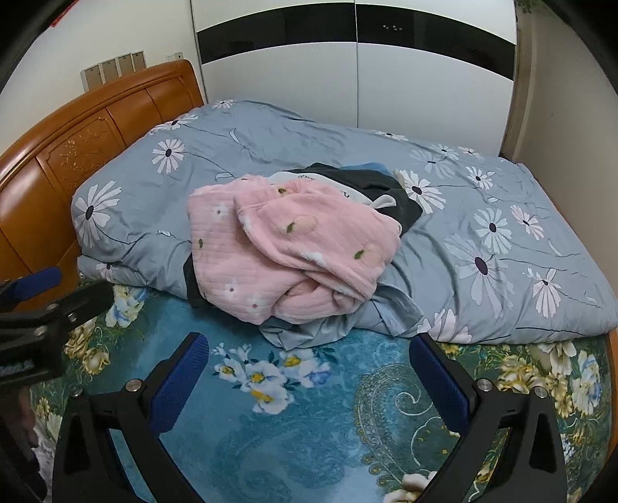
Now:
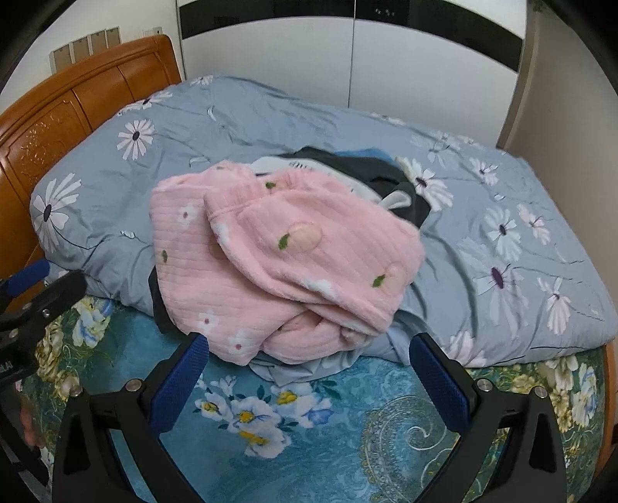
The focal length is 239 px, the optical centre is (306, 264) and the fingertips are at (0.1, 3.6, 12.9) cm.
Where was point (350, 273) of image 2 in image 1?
[337, 247]
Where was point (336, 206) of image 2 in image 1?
[327, 203]
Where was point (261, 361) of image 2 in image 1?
[272, 328]
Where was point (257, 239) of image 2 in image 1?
[271, 226]
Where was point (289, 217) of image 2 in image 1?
[294, 211]
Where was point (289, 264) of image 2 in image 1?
[293, 242]
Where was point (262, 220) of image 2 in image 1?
[274, 213]
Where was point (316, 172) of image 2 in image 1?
[316, 181]
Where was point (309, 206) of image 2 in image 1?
[308, 203]
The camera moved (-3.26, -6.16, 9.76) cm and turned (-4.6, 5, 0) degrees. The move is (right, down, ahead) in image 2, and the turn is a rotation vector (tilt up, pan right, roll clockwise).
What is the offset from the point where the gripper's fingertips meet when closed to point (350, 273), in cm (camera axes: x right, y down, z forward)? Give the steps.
In image 1: (337, 247)
Lens distortion: small
Corrected for the turn = (337, 247) rotated by (4.6, -5, 0) degrees = (316, 228)
Parallax in y = 228 − 273 = -45 px
Pixels from centre = 228 − 264 = -36 px
Depth = (focal length × move down − pixels from centre × move ahead) ÷ parallax = (239 × (-6.16) − (-36) × 9.76) ÷ (-45) = (-1472.24 − (-351.36)) ÷ (-45) = -1120.88 ÷ (-45) = 24.9 cm
Right of the camera = (x − centre x) × depth ÷ focal length = (350 − 306) × 24.9 ÷ 239 = 4.6 cm
Down from the camera = (y − centre y) × depth ÷ focal length = (273 − 264) × 24.9 ÷ 239 = 0.9 cm
From the fingertips = (right, down, depth) − fingertips = (4.6, 0.9, 24.9) − (0.1, 3.6, 12.9) = (4.5, -2.7, 12.0) cm
Between the fingers? no
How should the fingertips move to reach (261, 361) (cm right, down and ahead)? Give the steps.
In image 1: (272, 328)
Lens distortion: too large to triangulate
Depth by eye ≈ 33.4 cm
Right of the camera ≈ -6.9 cm
Down from the camera ≈ 14.5 cm
From the fingertips = (right, down, depth) − fingertips = (-6.9, 14.5, 33.4) − (0.1, 3.6, 12.9) = (-7.0, 10.9, 20.5) cm
Between the fingers? no
